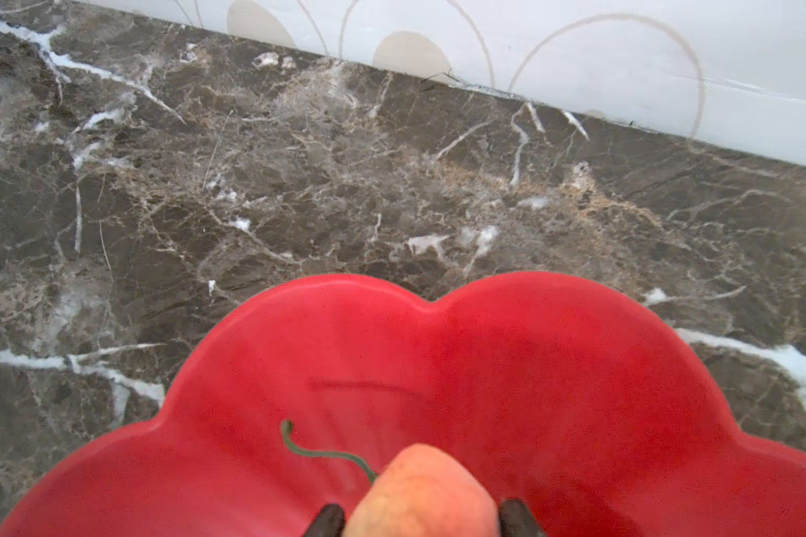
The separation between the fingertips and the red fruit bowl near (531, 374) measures 5.3 cm.
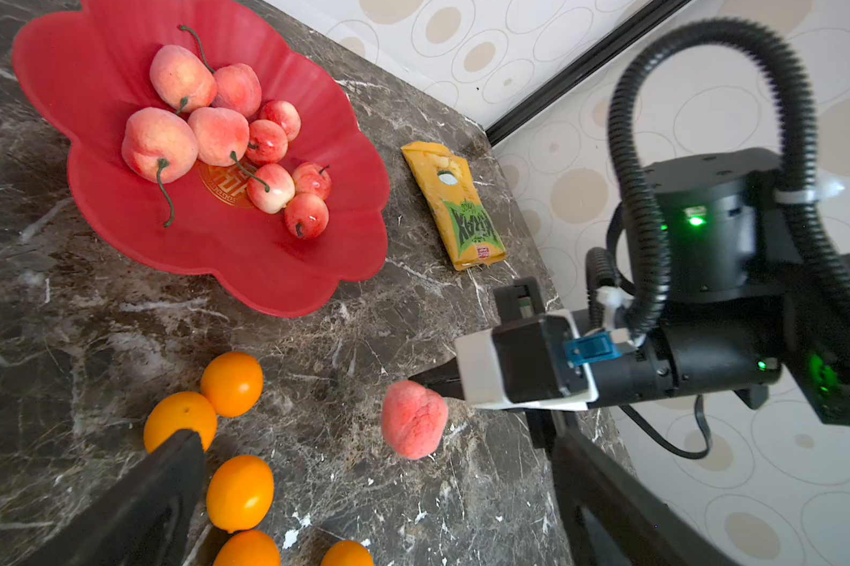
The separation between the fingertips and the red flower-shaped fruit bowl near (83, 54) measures 25.5 cm.
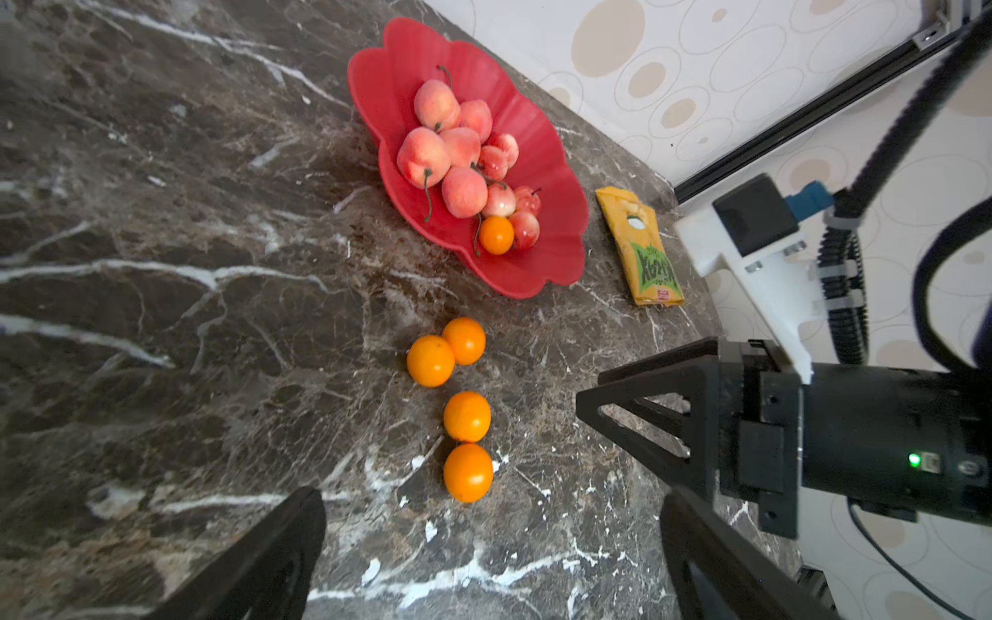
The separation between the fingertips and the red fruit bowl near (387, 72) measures 30.1 cm.
